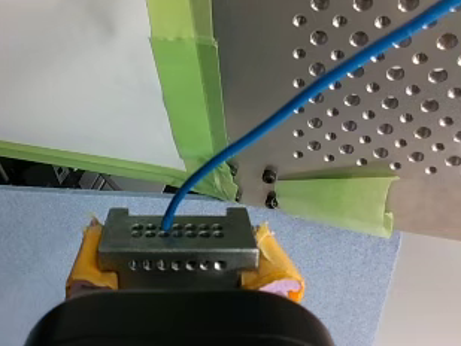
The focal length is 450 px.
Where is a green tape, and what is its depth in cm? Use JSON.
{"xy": [342, 202], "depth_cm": 32.3}
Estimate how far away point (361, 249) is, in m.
0.391
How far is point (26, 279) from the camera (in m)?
0.532
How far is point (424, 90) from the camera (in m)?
0.246
